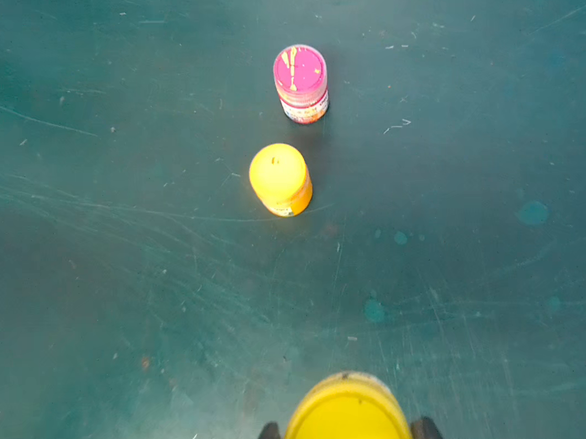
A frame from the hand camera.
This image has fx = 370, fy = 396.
Prompt: Is the orange-yellow paint jar near <279, 175>'s width under 10 millimeters? Return a boolean.
Response: False

